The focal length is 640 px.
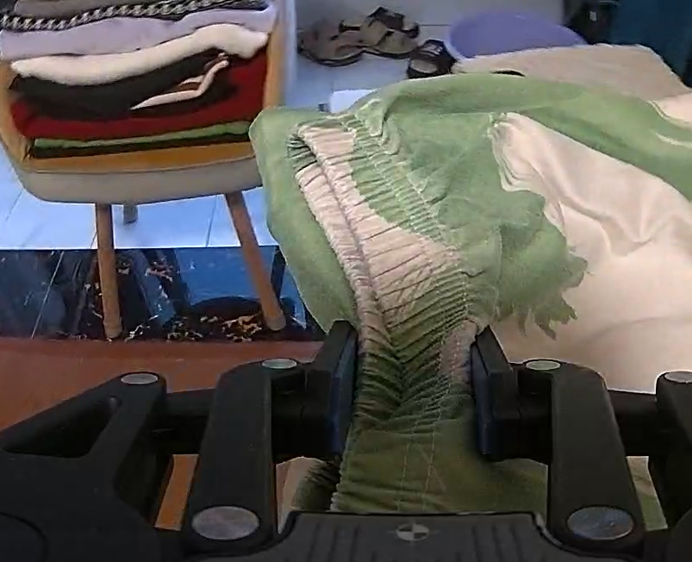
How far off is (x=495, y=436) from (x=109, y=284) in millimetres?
1250

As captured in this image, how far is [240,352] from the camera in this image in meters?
1.261

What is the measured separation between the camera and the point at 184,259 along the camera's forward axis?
144.4 cm

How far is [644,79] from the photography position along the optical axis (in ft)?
2.807

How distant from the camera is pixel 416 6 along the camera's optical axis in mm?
2220

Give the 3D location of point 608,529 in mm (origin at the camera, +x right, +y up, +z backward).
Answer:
(27, -28, -61)

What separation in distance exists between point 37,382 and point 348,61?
1.450 metres

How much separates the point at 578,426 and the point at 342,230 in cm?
8.4

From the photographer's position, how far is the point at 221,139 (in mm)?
1004

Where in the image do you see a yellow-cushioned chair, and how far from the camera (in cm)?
[133, 175], 98.7 cm

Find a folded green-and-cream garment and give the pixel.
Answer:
(650, 218)

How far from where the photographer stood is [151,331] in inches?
51.40

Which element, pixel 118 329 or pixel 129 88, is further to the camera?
pixel 118 329

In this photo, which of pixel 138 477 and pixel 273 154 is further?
pixel 273 154

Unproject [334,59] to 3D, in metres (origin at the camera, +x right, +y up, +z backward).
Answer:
(-0.045, 0.739, -2.066)

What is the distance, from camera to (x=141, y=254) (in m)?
1.455

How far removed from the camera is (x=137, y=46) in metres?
0.936

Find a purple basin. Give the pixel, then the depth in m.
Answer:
(512, 33), 1.979 m

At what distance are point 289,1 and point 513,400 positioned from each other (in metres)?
1.070

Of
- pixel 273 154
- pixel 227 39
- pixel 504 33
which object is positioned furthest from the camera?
pixel 504 33
